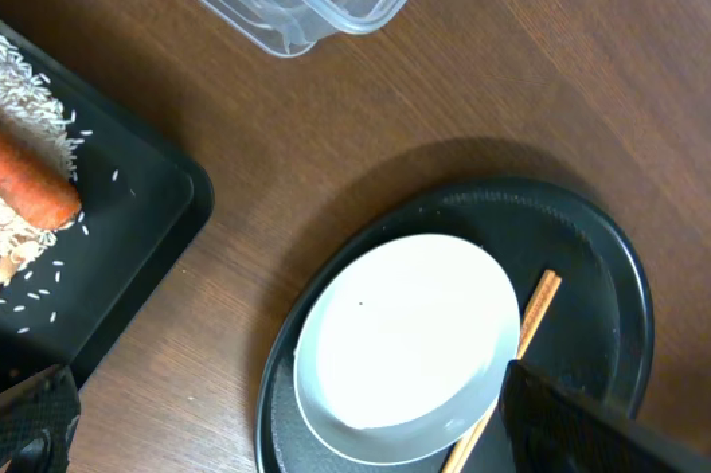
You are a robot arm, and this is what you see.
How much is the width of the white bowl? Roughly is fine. approx. 0.19 meters
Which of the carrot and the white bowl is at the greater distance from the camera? the white bowl
